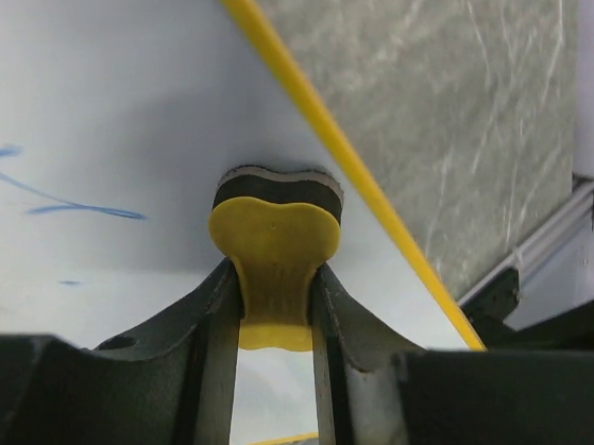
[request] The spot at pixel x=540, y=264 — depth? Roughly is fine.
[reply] approximately 0.56 metres
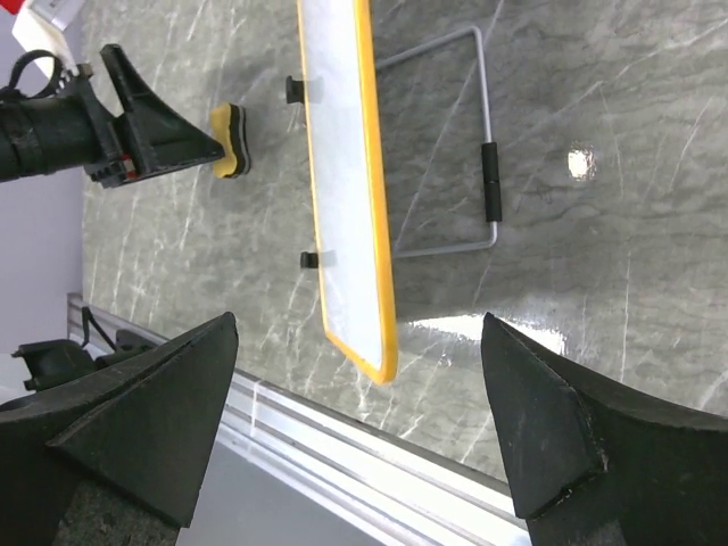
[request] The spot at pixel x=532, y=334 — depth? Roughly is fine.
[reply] approximately 0.29 metres
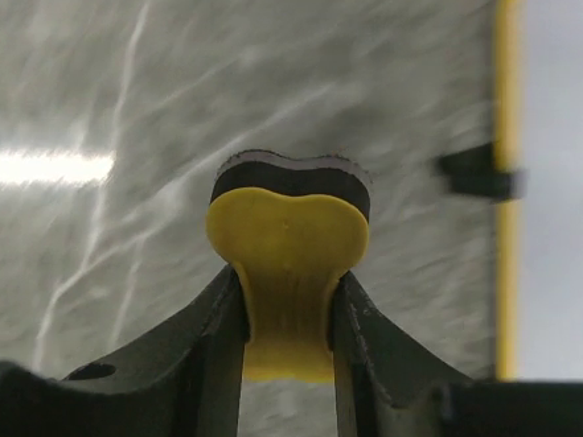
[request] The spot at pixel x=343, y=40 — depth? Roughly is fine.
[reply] approximately 0.21 metres
